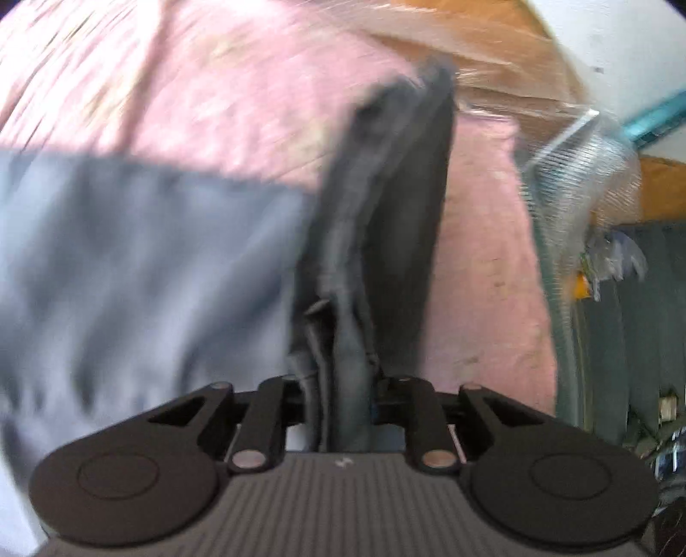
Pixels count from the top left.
**Depth to the point at column 472, row 122, please. Answer in millimetres. Return JSON.**
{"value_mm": 450}

**what depth is the point at column 167, row 426 at
Answer in millimetres. Return JSON.**
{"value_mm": 65}

**Which is nearest the camera out of the point at column 229, row 411 and the point at column 501, row 187? Return JSON.**
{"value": "point at column 229, row 411"}

**Along the camera's optical axis, how much farther is the point at column 515, row 127 than the point at column 394, row 414 in millimetres? Return JSON.**
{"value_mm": 391}

**Is the point at column 268, row 423 more distant from the camera than 200 millimeters? Return JSON.**
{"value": false}

